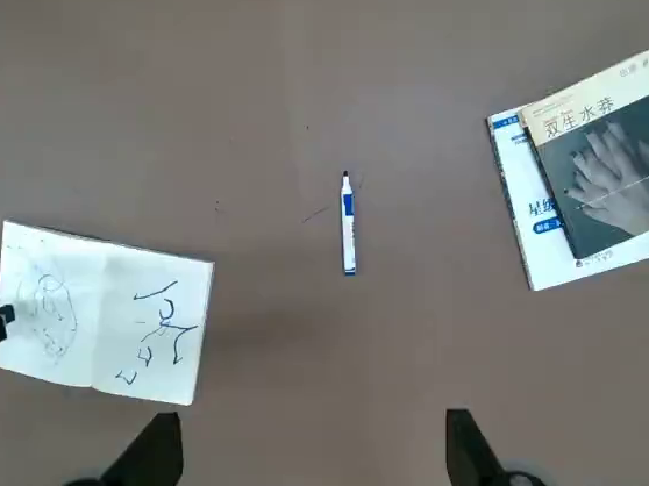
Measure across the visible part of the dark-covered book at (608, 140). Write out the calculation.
Real size ≈ 20.7 cm
Endpoints: (584, 80), (644, 231)
Size in the image = √((644 - 584)² + (231 - 80)²) = 162 px
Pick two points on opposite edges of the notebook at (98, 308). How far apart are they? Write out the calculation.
Real size ≈ 21.2 cm
Endpoints: (84, 386), (111, 243)
Size in the image = √((111 - 84)² + (386 - 243)²) = 146 px
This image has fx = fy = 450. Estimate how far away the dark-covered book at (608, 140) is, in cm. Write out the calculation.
Depth = focal length · real size / size in the image = 450 · 20.7 / 162 = 57.5 cm
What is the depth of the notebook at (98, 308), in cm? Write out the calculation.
Depth = focal length · real size / size in the image = 450 · 21.2 / 146 = 65.3 cm
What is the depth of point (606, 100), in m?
0.547
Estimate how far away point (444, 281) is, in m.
0.613
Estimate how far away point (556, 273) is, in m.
0.598
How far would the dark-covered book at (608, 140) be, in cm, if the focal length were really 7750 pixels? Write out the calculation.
Depth = focal length · real size / size in the image = 7750 · 20.7 / 162 = 990.3 cm
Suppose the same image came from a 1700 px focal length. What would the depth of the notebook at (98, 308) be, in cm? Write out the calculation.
Depth = focal length · real size / size in the image = 1700 · 21.2 / 146 = 246.8 cm
